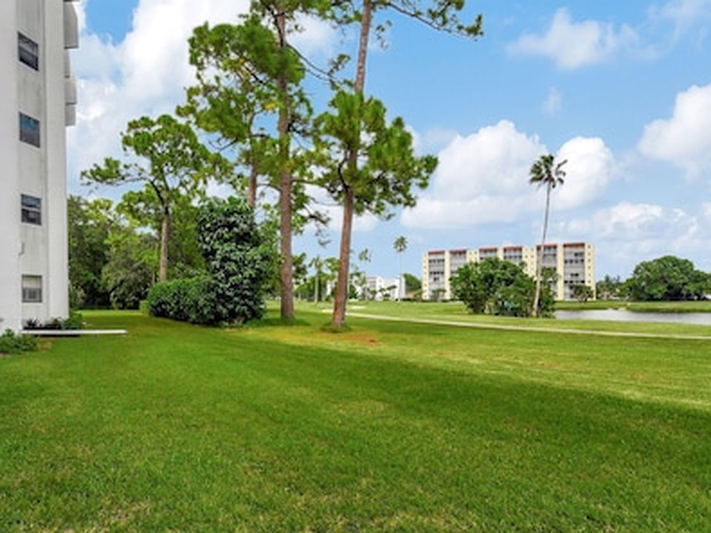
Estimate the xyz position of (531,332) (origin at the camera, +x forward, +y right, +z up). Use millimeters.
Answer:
(19292, 6478, -2464)

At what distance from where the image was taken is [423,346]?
1368 cm

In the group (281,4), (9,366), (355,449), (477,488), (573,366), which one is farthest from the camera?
(281,4)

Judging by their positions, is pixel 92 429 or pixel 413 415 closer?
pixel 92 429

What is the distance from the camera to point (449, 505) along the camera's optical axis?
3.25 m

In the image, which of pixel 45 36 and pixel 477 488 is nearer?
pixel 477 488

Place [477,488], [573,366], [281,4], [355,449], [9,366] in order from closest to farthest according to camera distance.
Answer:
1. [477,488]
2. [355,449]
3. [9,366]
4. [573,366]
5. [281,4]

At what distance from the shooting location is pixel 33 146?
43.9ft

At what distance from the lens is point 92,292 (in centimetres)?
3347

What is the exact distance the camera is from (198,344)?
1198 centimetres

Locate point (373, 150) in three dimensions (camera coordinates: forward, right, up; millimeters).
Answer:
(14993, 477, 3349)

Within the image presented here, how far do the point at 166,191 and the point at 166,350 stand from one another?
17370mm

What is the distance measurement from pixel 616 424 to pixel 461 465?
7.47ft

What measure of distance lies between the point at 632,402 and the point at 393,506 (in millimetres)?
4466

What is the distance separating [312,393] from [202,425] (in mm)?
2020

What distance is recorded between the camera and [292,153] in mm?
17256

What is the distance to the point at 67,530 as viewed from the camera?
2770 mm

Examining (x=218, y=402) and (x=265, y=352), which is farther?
(x=265, y=352)

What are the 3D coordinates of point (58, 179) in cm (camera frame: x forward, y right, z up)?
(1468, -879, 256)

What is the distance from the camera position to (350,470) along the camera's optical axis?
12.6ft

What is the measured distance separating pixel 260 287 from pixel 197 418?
1242cm

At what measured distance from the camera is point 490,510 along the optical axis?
3183mm

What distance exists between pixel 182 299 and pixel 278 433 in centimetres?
1604
